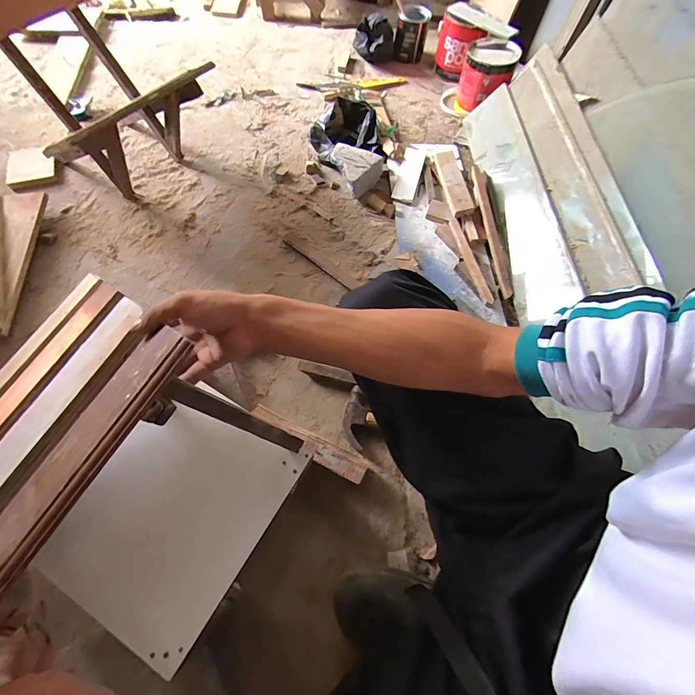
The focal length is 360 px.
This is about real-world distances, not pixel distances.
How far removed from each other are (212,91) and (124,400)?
1.16 m

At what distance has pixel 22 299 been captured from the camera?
778 mm

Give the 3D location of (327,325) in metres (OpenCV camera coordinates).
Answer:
(-0.021, -0.023, 0.368)

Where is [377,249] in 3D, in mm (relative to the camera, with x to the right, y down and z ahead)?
(76, -245, 891)

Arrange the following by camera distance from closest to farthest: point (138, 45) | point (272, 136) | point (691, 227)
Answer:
point (691, 227)
point (272, 136)
point (138, 45)

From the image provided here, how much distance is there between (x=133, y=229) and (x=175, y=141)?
0.845 ft

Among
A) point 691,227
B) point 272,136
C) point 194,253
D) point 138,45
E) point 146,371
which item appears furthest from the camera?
point 138,45

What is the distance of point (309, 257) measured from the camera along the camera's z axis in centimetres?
87.2

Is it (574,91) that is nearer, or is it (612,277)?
(612,277)

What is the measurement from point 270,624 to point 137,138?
121.0 centimetres

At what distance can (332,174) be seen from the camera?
0.99 metres

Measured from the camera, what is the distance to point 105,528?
421 millimetres

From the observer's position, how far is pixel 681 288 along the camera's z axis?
62.3 centimetres

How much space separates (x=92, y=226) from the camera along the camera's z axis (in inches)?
34.35

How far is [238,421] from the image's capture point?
40.5 cm

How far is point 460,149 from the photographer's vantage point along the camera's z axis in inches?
42.54

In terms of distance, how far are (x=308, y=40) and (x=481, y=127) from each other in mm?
650

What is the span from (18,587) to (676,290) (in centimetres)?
96.6

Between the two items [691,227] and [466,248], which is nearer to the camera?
[691,227]

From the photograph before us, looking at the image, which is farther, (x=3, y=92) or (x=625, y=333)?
(x=3, y=92)

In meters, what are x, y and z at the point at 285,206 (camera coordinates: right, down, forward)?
(-0.163, -0.368, 0.931)

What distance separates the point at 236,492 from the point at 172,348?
24.3 cm

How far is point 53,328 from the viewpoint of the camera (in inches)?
24.07
